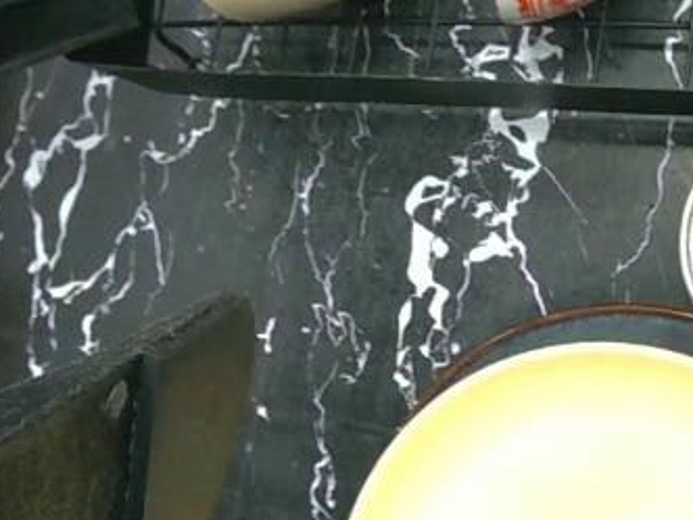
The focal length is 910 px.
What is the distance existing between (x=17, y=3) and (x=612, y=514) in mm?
284

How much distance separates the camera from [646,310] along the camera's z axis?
34.0 cm

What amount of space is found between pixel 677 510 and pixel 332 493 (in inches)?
6.39

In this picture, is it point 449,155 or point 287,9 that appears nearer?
point 287,9

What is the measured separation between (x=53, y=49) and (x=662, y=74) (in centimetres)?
23.8

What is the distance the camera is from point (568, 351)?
11.86 inches

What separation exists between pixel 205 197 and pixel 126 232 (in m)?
0.05

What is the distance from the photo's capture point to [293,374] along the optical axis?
1.390 feet

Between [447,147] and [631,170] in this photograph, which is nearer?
[631,170]

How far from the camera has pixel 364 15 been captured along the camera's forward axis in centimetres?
41.2

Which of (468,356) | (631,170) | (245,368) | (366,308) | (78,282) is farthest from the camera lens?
(78,282)

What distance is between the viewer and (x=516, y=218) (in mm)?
375

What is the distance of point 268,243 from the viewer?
432 millimetres

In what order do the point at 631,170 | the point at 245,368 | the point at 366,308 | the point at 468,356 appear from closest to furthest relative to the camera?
the point at 245,368 → the point at 631,170 → the point at 468,356 → the point at 366,308

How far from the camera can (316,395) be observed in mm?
418

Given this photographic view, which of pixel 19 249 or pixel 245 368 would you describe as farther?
pixel 19 249

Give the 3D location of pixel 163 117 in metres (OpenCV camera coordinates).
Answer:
(-0.085, -0.070, 0.463)

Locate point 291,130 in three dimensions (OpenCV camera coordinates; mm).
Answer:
(-23, -60, 428)

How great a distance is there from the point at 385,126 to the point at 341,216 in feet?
0.15

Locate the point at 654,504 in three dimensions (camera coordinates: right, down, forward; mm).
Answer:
(107, 86, 305)

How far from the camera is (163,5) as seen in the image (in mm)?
435

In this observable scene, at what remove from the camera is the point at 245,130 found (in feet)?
1.45

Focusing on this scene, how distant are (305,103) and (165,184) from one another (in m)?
0.09
